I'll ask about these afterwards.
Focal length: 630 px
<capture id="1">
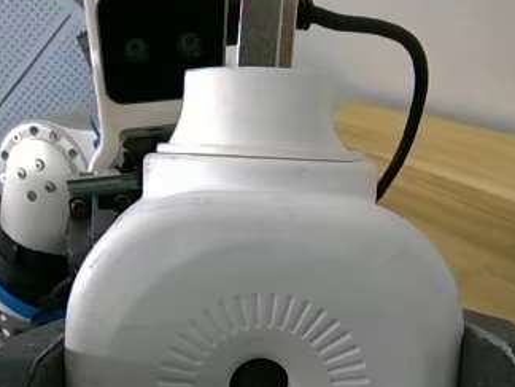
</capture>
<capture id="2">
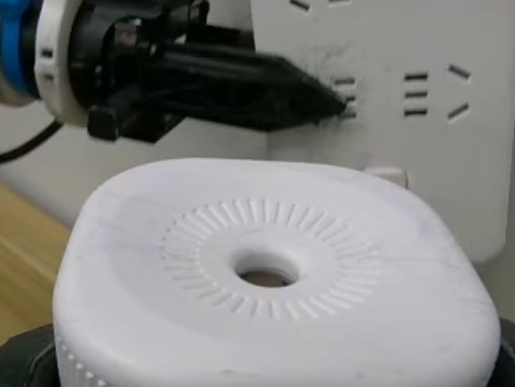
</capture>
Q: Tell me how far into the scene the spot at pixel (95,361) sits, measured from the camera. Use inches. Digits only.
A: 2.5
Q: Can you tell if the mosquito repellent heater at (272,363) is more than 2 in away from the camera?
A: Yes.
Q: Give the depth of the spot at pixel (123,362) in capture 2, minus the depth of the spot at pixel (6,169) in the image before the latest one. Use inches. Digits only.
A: -10.1
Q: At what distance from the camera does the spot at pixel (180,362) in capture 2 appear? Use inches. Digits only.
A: 2.5
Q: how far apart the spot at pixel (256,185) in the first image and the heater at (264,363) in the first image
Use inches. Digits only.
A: 1.0
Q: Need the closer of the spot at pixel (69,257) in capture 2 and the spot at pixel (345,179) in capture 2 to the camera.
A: spot at pixel (69,257) in capture 2
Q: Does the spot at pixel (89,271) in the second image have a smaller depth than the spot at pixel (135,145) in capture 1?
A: Yes.
